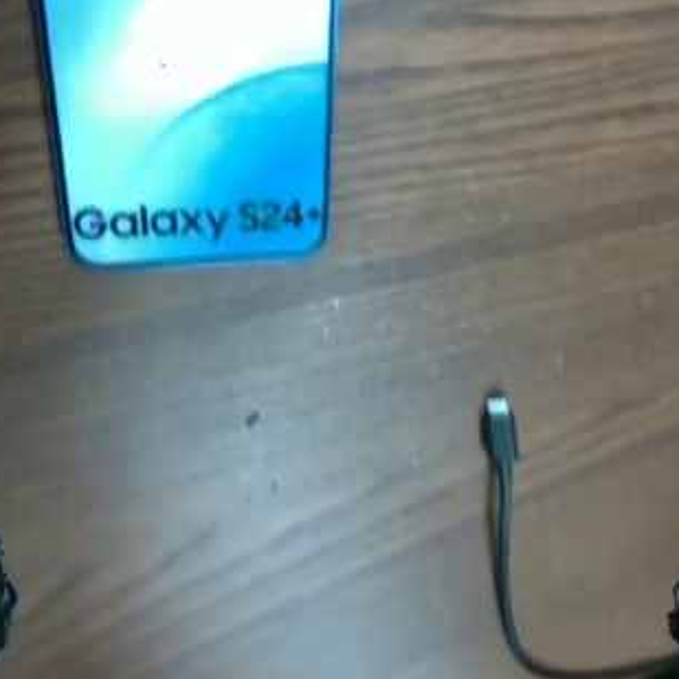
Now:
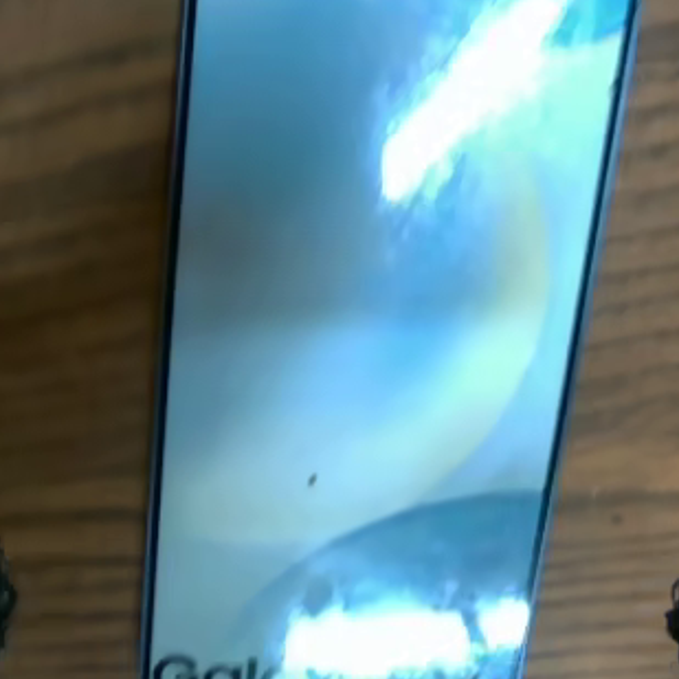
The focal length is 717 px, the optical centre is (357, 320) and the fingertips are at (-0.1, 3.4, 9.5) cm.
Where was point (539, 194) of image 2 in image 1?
out of view
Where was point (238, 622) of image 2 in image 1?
[128, 177]
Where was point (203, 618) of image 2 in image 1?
[103, 175]
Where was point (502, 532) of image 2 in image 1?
[304, 89]
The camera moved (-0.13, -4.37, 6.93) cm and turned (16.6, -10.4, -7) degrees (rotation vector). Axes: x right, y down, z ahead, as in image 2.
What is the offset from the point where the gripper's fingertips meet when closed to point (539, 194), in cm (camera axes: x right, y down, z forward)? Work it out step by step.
Match in image 1: out of view, so can't triangulate
Depth by eye ≈ 12.7 cm
Right of the camera = (x − centre x) × depth / focal length = (539 − 357) × 12.7 / 717 = 3.2 cm
Down from the camera = (y − centre y) × depth / focal length = (194 − 320) × 12.7 / 717 = -2.2 cm
From the fingertips = (right, down, depth) − fingertips = (3.2, -2.2, 12.7) − (-0.1, 3.4, 9.5) = (3.3, -5.6, 3.2) cm
Would closing now pinch that exact spot? no
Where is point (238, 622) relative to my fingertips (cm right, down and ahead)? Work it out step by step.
Match in image 1: (128, 177)
Lens distortion: small
With the camera's turn undone = (128, 177) rotated by (-16.6, 10.4, 7) degrees = (274, 371)
Shift in y = 371 − 622 = -251 px
Pixels from centre = 371 − 320 = 51 px
Depth = (focal length × move down − pixels from centre × move ahead) / shift = (717 × (-4.37) − 51 × 6.93) / (-251) = (-3133.29 − 353.43) / (-251) = -3486.72 / (-251) = 13.9 cm
Right of the camera = (x − centre x) × depth / focal length = (238 − 357) × 13.9 / 717 = -2.3 cm
Down from the camera = (y − centre y) × depth / focal length = (622 − 320) × 13.9 / 717 = 5.9 cm
From the fingertips = (right, down, depth) − fingertips = (-2.3, 5.9, 13.9) − (-0.1, 3.4, 9.5) = (-2.2, 2.5, 4.4) cm
Would closing now pinch that exact spot? no
